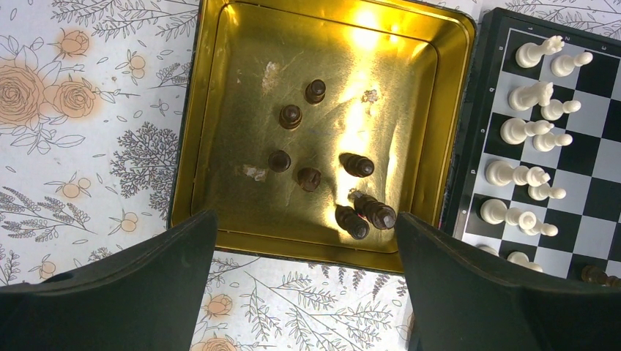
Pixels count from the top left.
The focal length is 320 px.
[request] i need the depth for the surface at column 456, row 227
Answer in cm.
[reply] 24.0 cm
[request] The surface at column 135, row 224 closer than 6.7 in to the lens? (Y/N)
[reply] N
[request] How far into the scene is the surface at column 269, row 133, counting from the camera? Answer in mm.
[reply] 234 mm
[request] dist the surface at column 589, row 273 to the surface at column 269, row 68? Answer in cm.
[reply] 29.8 cm
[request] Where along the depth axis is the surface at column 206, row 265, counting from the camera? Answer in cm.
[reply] 13.4 cm
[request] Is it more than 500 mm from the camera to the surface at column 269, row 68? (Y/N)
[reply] N
